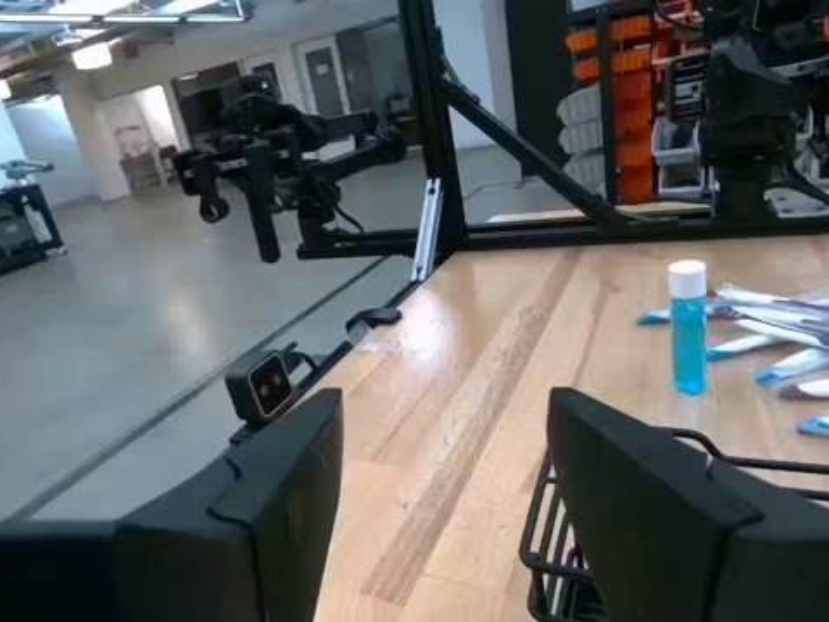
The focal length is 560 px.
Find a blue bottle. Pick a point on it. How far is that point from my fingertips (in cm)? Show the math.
Where the fingertips would meet: at (445, 407), depth ≈ 10.9 cm
Blue bottle: at (686, 270), depth ≈ 36.5 cm
Forward = object depth - fingertip depth = 36.5 - 10.9 = 25.6 cm
Right of the fingertips ≈ 18.3 cm
Down from the fingertips ≈ -4.6 cm
Distance = sqrt(forward^2 + right^2 + down^2) = sqrt(25.6^2 + 18.3^2 + (-4.6)^2) = 31.8 cm
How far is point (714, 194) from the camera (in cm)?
66.1
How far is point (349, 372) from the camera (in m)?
0.53
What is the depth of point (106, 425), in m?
2.36
